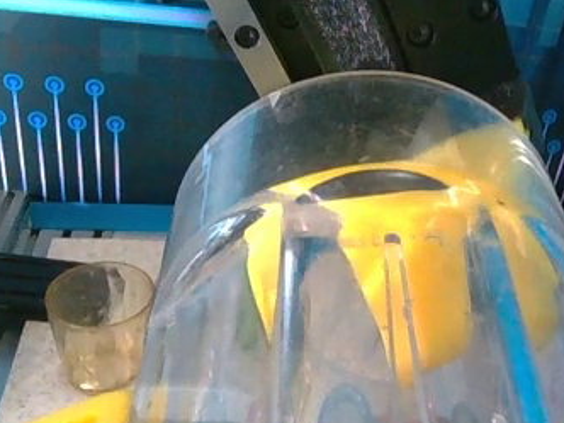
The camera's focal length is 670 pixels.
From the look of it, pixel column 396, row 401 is 74 mm from the camera.
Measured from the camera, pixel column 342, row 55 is 144 mm away.
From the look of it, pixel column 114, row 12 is 648 mm from the camera.
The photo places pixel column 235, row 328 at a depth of 84 mm.
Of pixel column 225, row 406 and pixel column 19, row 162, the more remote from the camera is pixel column 19, row 162.
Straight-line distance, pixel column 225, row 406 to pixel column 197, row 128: 659 mm.
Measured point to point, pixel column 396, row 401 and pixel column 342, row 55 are 89 mm apart.
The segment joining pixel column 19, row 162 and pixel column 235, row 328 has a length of 700 mm.
